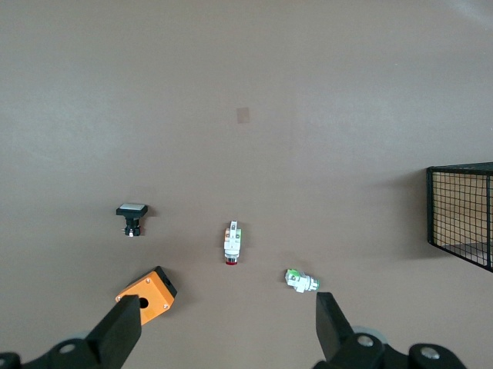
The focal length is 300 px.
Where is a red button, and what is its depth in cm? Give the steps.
Position in the image: (232, 244)
Edges: (230, 265), (233, 221)
Size in the image = √((233 - 230)² + (265 - 221)²) = 44 px
Actual size ≈ 8.5 cm
Depth = focal length · actual size / size in the image = 300 · 8.5 / 44 = 58.0 cm
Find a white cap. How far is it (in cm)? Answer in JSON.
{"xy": [132, 215], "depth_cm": 55.9}
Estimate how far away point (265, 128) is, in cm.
57.8
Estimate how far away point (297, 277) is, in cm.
57.5
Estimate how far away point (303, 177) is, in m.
0.59
